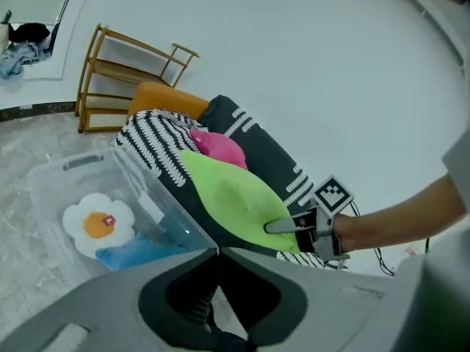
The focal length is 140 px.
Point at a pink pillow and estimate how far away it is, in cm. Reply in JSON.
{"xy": [214, 145], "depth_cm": 60.2}
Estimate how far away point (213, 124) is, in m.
1.018
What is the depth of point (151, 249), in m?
0.464
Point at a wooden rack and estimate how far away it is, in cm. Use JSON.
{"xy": [99, 111], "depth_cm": 70.8}
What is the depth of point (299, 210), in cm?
90.1
